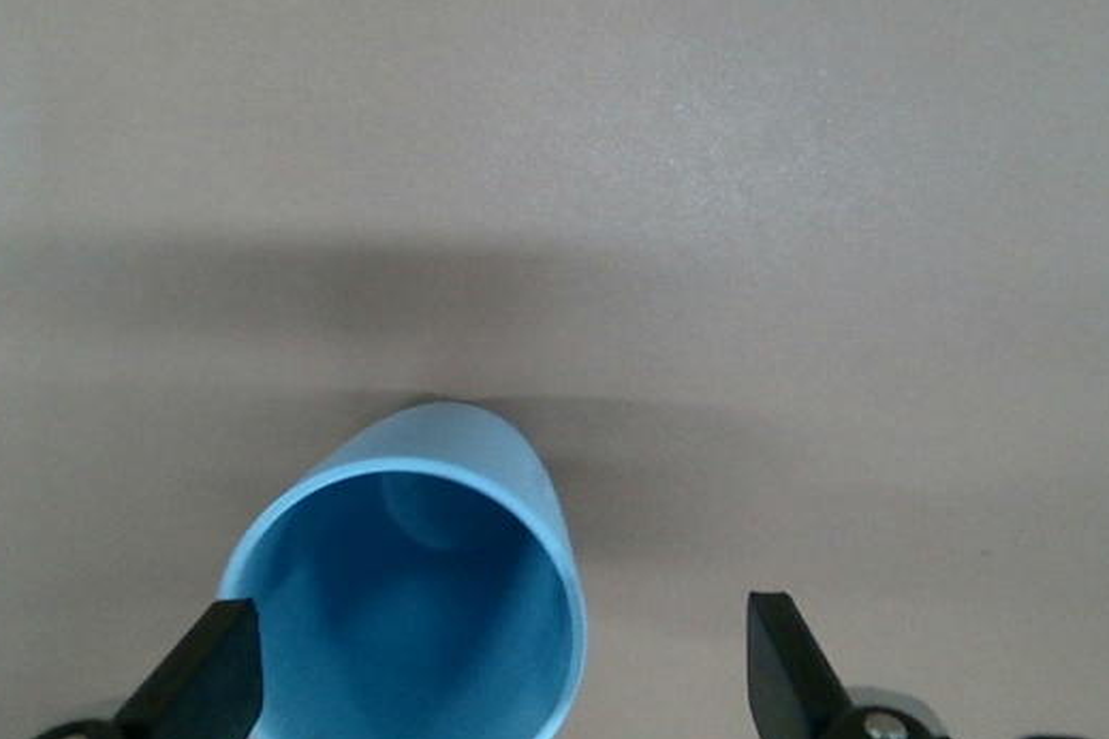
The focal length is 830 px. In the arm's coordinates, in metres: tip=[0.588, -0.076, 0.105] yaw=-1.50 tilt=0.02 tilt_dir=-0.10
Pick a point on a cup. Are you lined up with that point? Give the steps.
Cup: at (409, 575)
Where the gripper would land: (522, 457)
Offset right in the picture ~ -0.034 m
Offset up in the picture ~ -0.031 m
Picture right, in the arm's axes = (cos(yaw), sin(yaw)) = (cos(-1.50), sin(-1.50)) = (0.071, -0.997)
Picture up, in the arm's axes = (-sin(yaw), cos(yaw)) = (0.997, 0.071)
Move = offset right * picture right + offset up * picture up = -0.034 * (0.071, -0.997) + (-0.031) * (0.997, 0.071) = (-0.033, 0.032) m
New position = tip + move = (0.588, -0.076) + (-0.033, 0.032) = (0.555, -0.044) m
Length of the move = sqrt((-0.033)**2 + 0.032**2) = 0.046 m
Lined up (within 0.02 m)? 0.046 >= 0.02, so no
